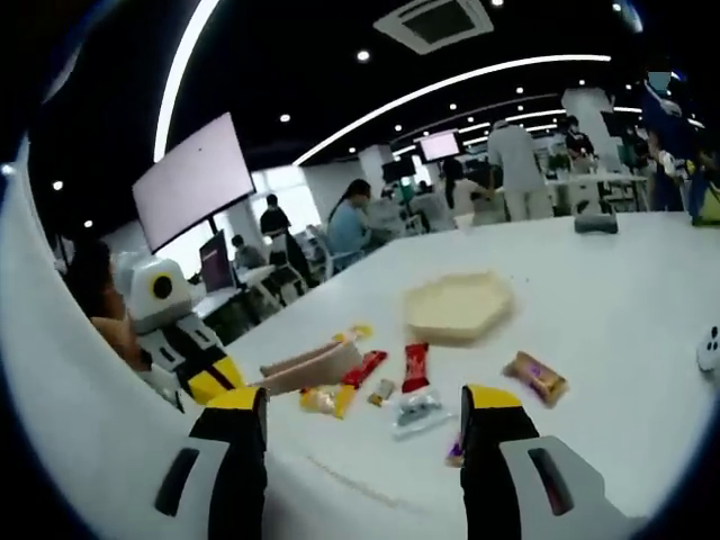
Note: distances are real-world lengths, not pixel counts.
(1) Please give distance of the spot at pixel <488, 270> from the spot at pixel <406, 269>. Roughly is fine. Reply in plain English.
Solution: The spot at pixel <488, 270> and the spot at pixel <406, 269> sit about 28cm from each other.
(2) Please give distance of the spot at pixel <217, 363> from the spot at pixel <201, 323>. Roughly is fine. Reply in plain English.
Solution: The spot at pixel <217, 363> and the spot at pixel <201, 323> sit about 6cm from each other.
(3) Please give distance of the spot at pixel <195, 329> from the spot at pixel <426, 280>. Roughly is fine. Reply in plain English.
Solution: The spot at pixel <195, 329> and the spot at pixel <426, 280> sit about 54cm from each other.
